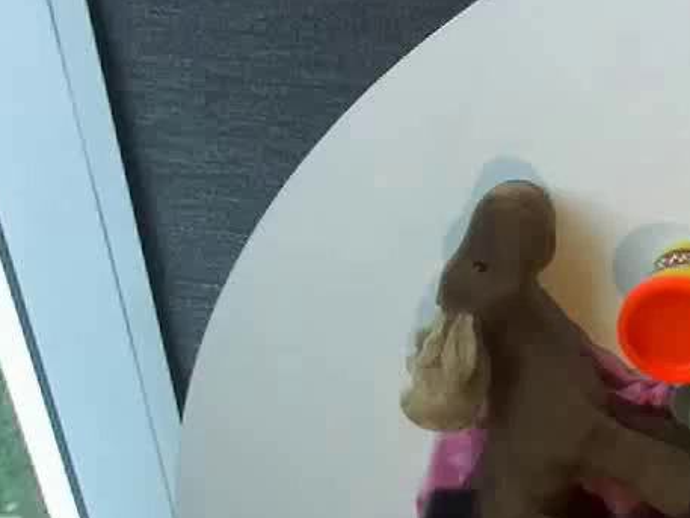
dist the spot at pixel column 580, row 320 to the brown plush animal at column 538, row 428? around 6.9 cm
What's the depth to the brown plush animal at column 538, row 428? around 49.8 cm
Next, the distance between the round white table at column 325, row 325 and the orange-lidded tub at column 675, row 325. around 20.7 cm
What is the depth value of the spot at pixel column 580, row 320? around 54.0 cm
Find the real distance, not the image one, between the spot at pixel column 542, row 376 and the spot at pixel column 434, row 405. around 5.2 cm
Find the real distance, not the image one, between the spot at pixel column 642, row 138 and the spot at pixel column 206, row 181. around 116.4 cm
